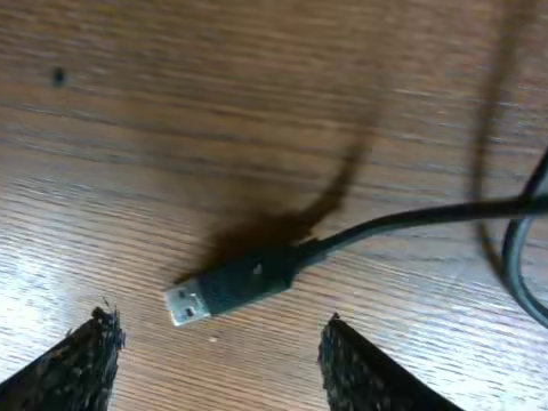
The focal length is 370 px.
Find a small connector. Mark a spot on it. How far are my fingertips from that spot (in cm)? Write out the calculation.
Where the fingertips would meet: at (223, 337), depth ≈ 9.5 cm
Small connector: at (255, 275), depth ≈ 10.6 cm
Ahead = object depth - fingertip depth = 10.6 - 9.5 = 1.1 cm
Right of the fingertips ≈ 0.9 cm
Down from the fingertips ≈ -1.4 cm
Total distance = √(ahead² + right² + down²) = √(1.1² + 0.9² + (-1.4)²) = 2.0 cm
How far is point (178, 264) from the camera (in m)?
0.12
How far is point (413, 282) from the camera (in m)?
0.11
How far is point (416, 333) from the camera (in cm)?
11.1
